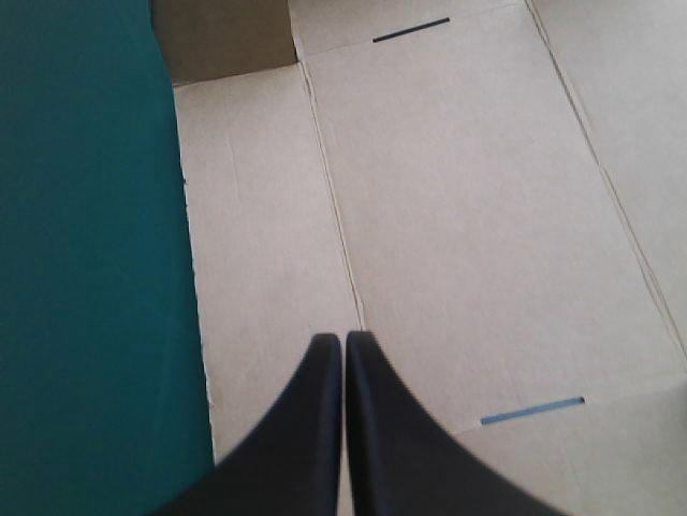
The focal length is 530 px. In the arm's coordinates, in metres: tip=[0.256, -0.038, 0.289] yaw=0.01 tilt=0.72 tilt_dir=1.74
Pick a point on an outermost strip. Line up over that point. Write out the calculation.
Outermost strip: at (259, 215)
Going straight down, the gripper lands at: (393, 402)
Error right in the picture ≈ -0.083 m
Error up in the picture ≈ 0.122 m
Picture right, in the arm's axes = (cos(yaw), sin(yaw)) = (cos(0.01), sin(0.01)) = (1.000, 0.010)
Picture up, in the arm's axes = (-sin(yaw), cos(yaw)) = (-0.010, 1.000)
Move = error right × picture right + error up × picture up = -0.083 × (1.000, 0.010) + 0.122 × (-0.010, 1.000) = (-0.084, 0.121) m
New position = tip + move = (0.256, -0.038) + (-0.084, 0.121) = (0.172, 0.083) m
Length of the move = √((-0.084)² + 0.121²) = 0.147 m
Lined up before moving (within 0.02 m)? 0.147 ≥ 0.02, so no
